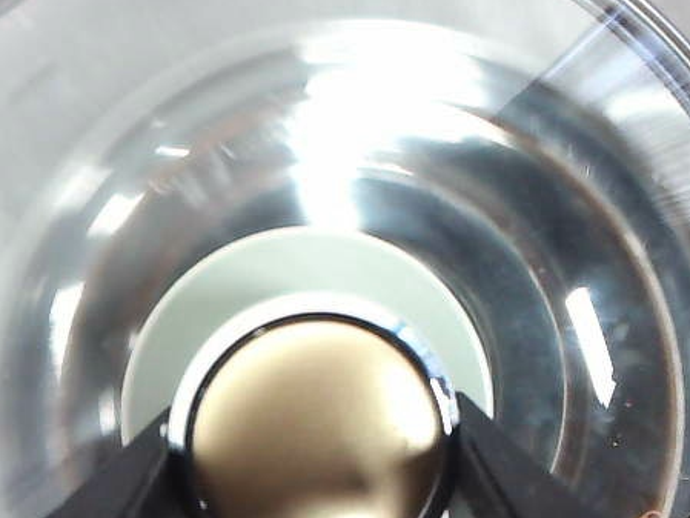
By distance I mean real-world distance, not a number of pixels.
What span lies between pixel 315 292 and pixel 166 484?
36 millimetres

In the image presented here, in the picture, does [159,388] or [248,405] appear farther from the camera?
[159,388]

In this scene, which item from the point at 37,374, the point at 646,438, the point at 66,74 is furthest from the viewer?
the point at 37,374

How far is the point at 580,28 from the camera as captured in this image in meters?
0.177

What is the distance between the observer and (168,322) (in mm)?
135

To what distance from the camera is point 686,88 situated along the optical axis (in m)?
0.175

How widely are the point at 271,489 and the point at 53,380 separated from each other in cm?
15.6

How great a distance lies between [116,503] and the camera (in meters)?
0.088

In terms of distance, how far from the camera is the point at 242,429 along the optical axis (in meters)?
0.107

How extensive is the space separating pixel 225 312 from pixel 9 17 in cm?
9.1

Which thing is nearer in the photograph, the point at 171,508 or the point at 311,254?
the point at 171,508

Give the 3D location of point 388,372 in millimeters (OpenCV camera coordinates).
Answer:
(7, 18, 110)

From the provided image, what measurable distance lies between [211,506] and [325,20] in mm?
136

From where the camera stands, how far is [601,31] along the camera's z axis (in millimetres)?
175

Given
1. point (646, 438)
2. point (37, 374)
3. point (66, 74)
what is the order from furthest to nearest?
point (37, 374) → point (646, 438) → point (66, 74)

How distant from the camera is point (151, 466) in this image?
3.87 inches

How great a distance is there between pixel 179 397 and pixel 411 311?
51 millimetres

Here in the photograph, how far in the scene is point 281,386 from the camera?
0.108 meters

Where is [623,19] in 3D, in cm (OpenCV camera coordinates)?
(6.8, -5.9, 17.3)

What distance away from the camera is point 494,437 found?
0.358ft

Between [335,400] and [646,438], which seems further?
[646,438]

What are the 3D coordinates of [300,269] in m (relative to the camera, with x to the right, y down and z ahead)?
(-0.009, 0.002, 0.137)
